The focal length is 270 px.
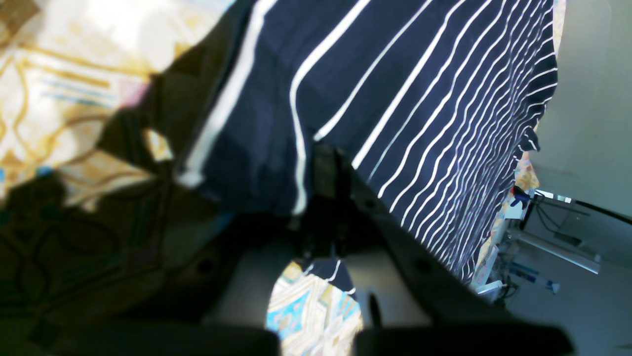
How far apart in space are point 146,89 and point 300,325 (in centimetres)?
14.1

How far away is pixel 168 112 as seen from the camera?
0.076m

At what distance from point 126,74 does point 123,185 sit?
0.030m

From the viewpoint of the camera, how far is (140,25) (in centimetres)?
6.5

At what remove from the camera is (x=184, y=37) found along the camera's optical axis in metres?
0.072

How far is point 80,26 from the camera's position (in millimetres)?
58

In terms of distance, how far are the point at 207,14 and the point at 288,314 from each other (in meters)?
0.135

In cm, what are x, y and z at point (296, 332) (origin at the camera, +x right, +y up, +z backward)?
(-1.4, -8.7, -15.4)

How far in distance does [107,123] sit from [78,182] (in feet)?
0.055

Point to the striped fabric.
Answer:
[419,84]

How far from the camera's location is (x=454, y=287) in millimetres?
60

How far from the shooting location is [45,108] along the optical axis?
5.8cm

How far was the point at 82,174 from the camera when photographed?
0.067 meters

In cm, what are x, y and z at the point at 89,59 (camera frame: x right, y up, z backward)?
(-5.3, 2.8, -6.1)

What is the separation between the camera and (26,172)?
60mm
